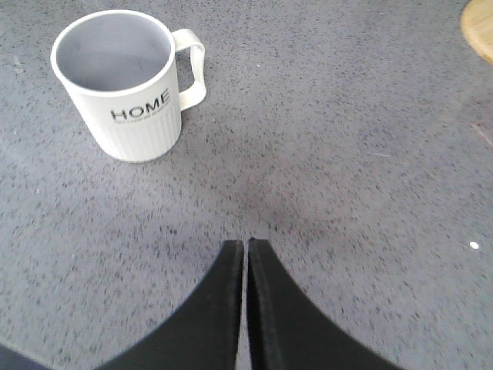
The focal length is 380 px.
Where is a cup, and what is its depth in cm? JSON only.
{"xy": [113, 65], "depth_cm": 31.1}
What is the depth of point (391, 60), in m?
0.41
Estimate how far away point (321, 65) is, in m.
0.40
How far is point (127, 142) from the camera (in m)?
0.30
